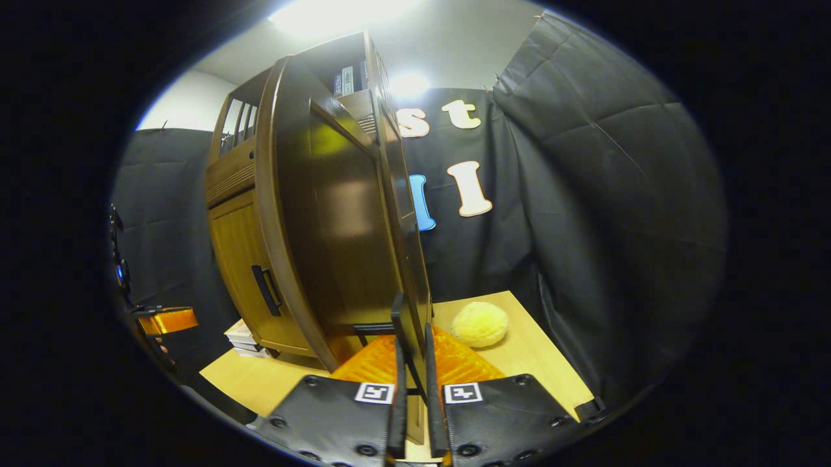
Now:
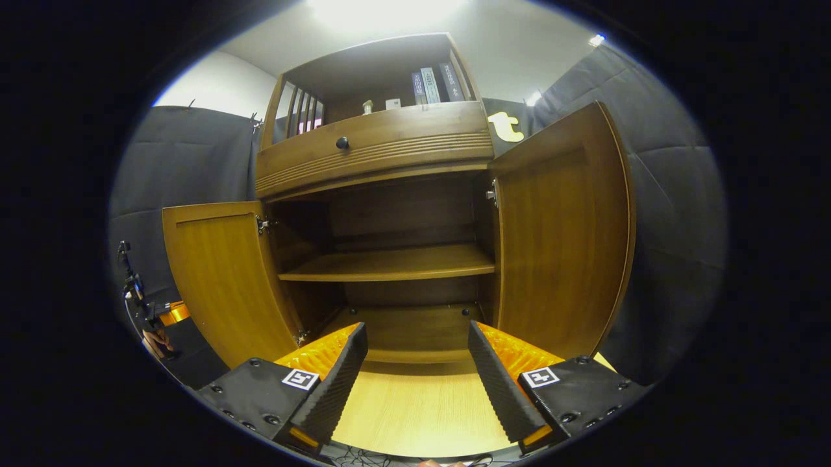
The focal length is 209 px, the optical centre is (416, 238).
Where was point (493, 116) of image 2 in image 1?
[447, 105]
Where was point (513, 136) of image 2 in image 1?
[469, 123]
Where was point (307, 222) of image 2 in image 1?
hidden
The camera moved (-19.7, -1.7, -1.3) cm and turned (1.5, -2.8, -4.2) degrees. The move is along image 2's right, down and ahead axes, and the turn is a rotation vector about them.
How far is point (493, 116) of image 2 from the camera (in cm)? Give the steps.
Same point in image 1: (447, 105)
Lens distortion: too large to triangulate
Depth ≈ 126.2 cm
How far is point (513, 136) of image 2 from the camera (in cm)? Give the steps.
Same point in image 1: (469, 123)
Lens distortion: too large to triangulate
Depth ≈ 126.2 cm
